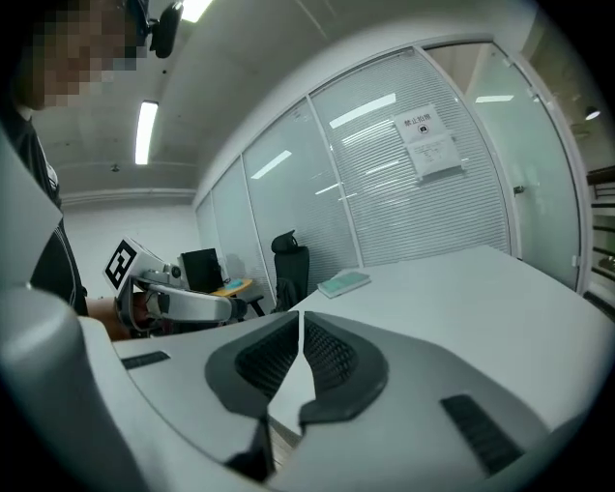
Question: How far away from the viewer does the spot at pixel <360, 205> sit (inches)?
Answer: approx. 39.9 inches

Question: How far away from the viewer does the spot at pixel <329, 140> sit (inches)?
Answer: approx. 41.1 inches

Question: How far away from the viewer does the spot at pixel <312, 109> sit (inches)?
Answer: approx. 41.0 inches

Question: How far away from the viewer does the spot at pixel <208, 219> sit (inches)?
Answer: approx. 100.0 inches

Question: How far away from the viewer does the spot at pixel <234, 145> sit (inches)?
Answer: approx. 68.6 inches

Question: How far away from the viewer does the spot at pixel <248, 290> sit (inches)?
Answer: approx. 80.6 inches

